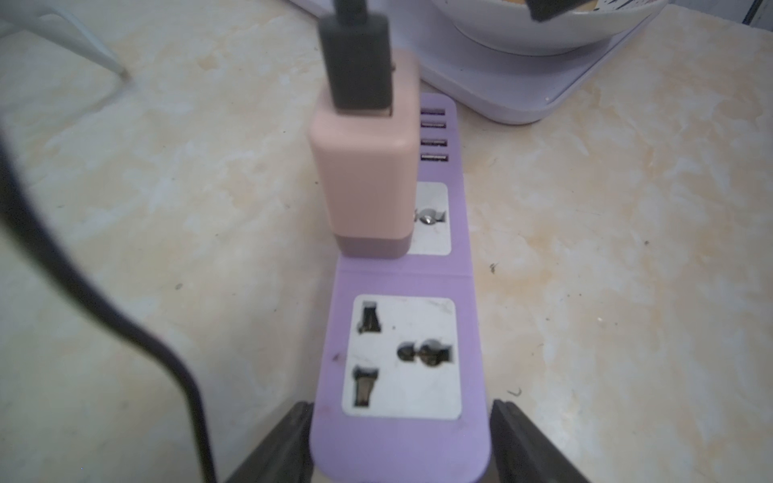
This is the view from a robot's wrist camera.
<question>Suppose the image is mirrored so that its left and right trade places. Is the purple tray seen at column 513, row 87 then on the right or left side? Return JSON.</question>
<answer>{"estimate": "left"}</answer>
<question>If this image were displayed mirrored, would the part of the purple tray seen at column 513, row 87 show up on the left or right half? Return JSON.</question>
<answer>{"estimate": "left"}</answer>
